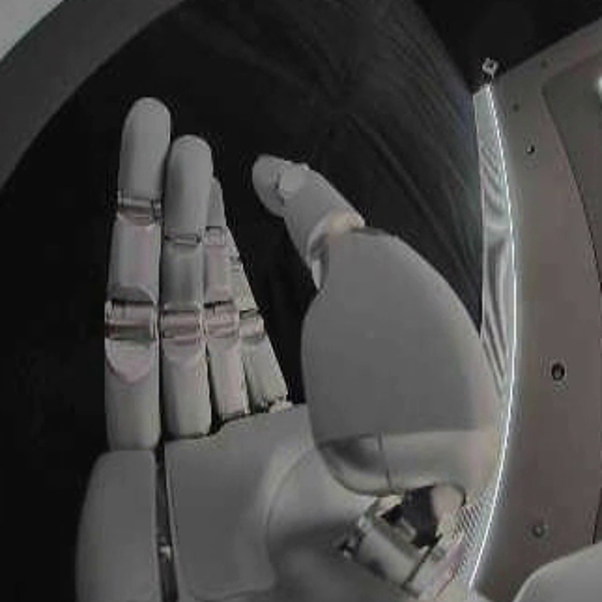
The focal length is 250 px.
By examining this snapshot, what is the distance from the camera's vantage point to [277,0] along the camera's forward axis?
0.678 meters

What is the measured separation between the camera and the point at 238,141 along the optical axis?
573mm

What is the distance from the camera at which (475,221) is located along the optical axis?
1285 millimetres

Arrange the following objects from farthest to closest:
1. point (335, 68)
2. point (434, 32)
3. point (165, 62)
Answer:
point (434, 32) → point (335, 68) → point (165, 62)

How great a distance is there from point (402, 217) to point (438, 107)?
915 millimetres

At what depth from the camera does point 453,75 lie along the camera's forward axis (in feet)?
5.118

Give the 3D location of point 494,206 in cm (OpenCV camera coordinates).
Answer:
(134.2, -47.8, 138.5)

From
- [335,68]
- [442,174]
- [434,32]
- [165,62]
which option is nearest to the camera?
[165,62]

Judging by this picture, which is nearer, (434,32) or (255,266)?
(255,266)

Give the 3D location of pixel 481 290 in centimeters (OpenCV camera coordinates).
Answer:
(101.1, -2.0, 120.9)

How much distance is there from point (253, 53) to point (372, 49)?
71.2 cm

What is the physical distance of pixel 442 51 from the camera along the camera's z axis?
1527 millimetres

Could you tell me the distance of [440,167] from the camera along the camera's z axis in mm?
1106

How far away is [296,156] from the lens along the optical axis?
652 millimetres

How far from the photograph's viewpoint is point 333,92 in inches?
30.19

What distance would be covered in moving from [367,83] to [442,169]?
54.8 cm

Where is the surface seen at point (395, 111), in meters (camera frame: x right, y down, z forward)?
(0.436, -0.673, 0.955)

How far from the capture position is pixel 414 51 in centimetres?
120.1

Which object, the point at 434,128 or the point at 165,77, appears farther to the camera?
the point at 434,128

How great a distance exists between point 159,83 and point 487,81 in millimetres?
2836

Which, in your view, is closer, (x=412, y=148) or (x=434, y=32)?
(x=412, y=148)

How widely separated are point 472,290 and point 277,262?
3.546 ft

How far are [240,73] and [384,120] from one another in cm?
61.7
